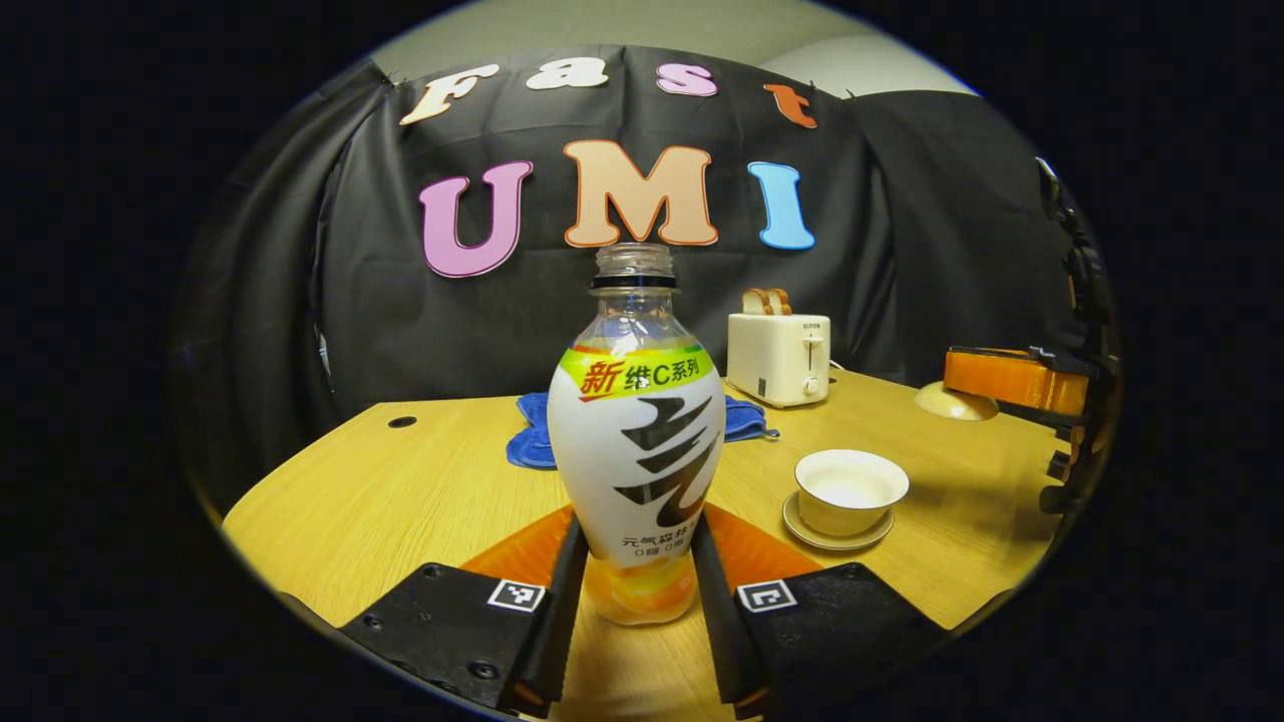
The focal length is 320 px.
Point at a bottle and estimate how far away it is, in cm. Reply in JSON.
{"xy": [635, 389], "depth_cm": 8.3}
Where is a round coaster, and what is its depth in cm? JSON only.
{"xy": [831, 543], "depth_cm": 15.8}
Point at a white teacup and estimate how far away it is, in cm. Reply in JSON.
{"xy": [854, 482], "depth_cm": 20.1}
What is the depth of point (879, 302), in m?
0.758
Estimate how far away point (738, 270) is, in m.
0.723
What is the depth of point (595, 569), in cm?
11.7
